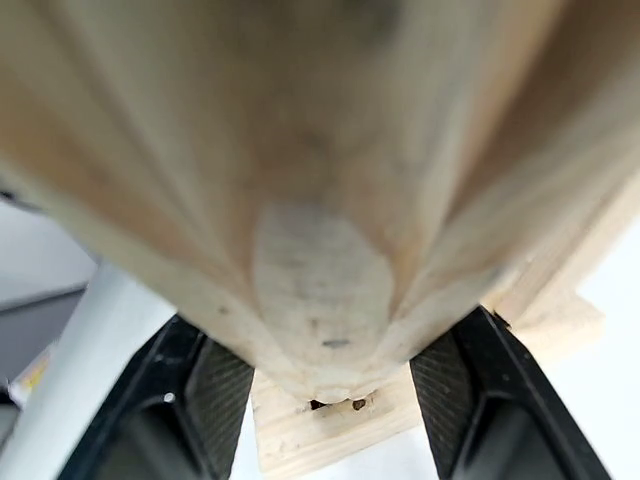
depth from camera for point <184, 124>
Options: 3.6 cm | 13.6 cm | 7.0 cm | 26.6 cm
3.6 cm
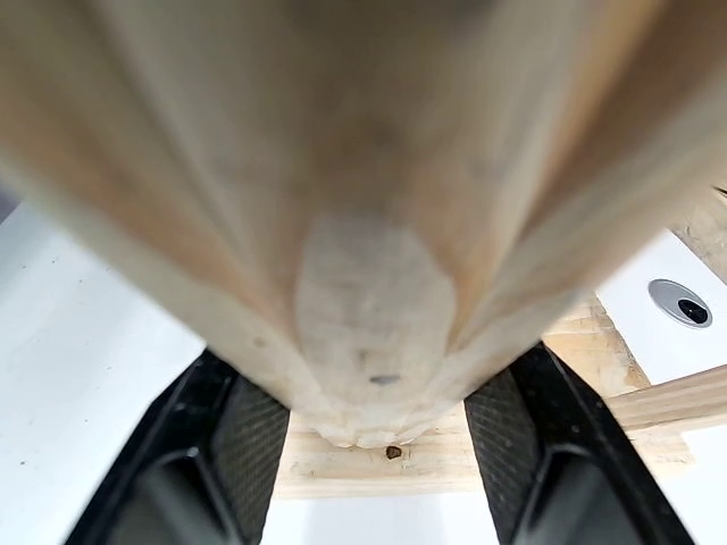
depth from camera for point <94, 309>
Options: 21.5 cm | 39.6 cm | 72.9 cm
21.5 cm
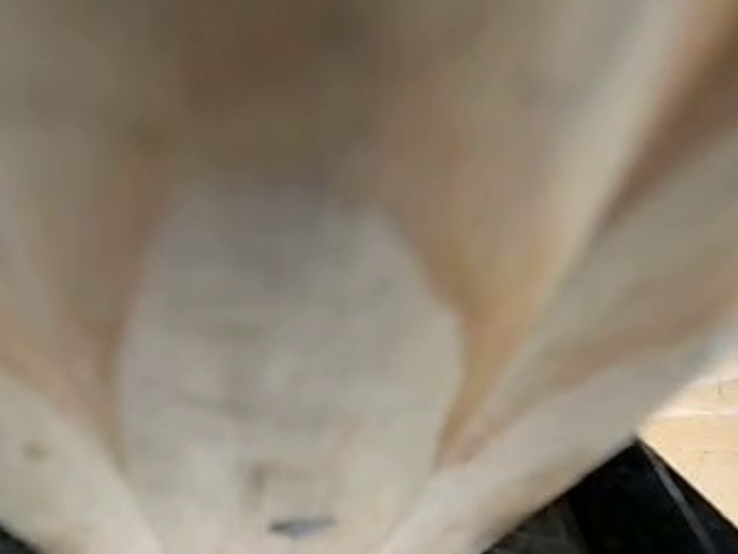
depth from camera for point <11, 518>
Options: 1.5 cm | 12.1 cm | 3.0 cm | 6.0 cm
6.0 cm
